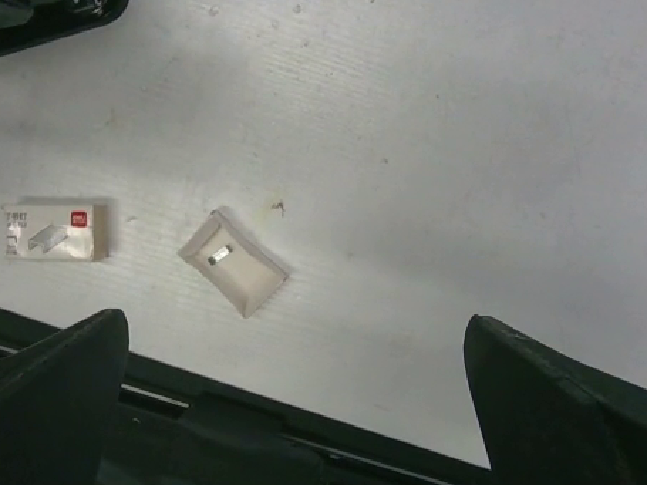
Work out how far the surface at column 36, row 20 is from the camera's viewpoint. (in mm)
274mm
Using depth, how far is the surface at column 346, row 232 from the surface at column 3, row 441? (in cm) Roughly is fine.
23cm
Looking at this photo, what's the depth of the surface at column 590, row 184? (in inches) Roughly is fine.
11in
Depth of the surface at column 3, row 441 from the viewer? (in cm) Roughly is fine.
8cm
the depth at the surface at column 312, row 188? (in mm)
297mm
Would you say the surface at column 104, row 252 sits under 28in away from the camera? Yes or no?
Yes
